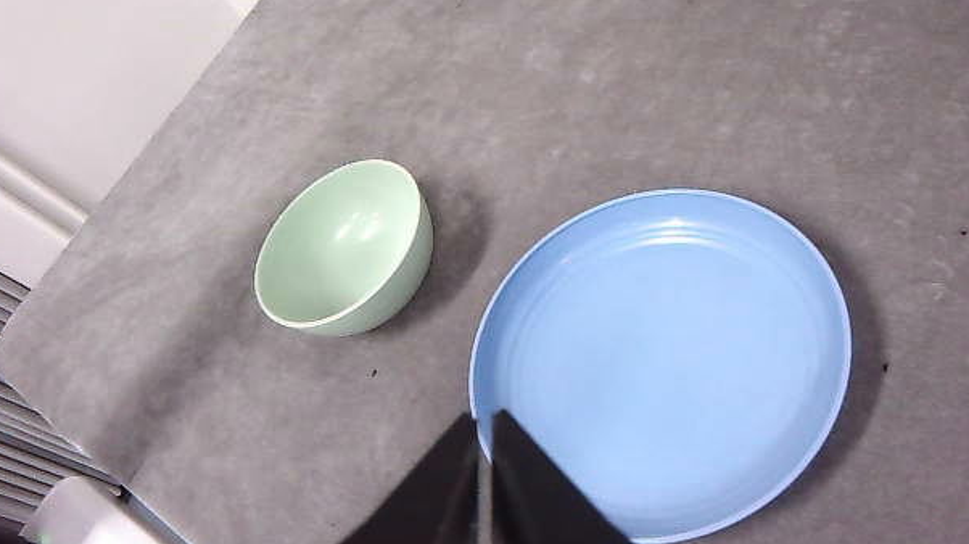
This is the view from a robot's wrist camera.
How far is the fingertip position from the blue plate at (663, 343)?
0.293 meters

